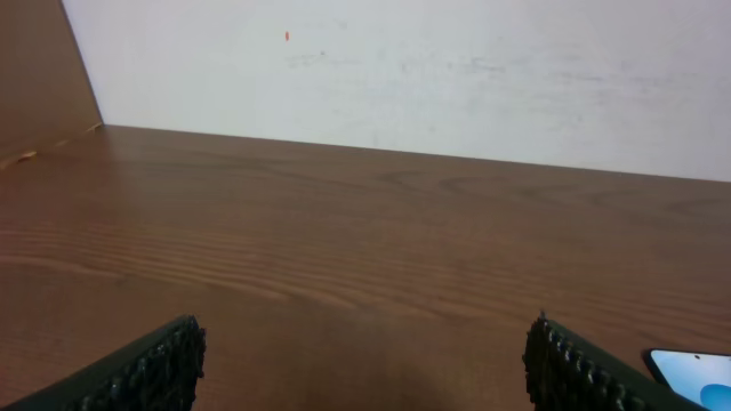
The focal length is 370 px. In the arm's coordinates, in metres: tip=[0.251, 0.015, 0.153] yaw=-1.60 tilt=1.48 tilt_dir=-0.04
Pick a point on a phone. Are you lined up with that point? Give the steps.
Phone: at (689, 367)
Spot straight below the gripper: below the image
Error right in the image ≈ 0.249 m
Error up in the image ≈ 0.109 m
Image right, in the arm's axes = (cos(yaw), sin(yaw)) = (cos(-1.60), sin(-1.60)) = (-0.029, -1.000)
Image up, in the arm's axes = (-sin(yaw), cos(yaw)) = (1.000, -0.029)
Move = error right × image right + error up × image up = 0.249 × (-0.029, -1.000) + 0.109 × (1.000, -0.029) = (0.102, -0.252) m
New position = tip + move = (0.251, 0.015) + (0.102, -0.252) = (0.353, -0.237) m
Length of the move = √(0.102² + (-0.252)²) = 0.272 m
Lined up (within 0.02 m)? 0.272 ≥ 0.02, so no
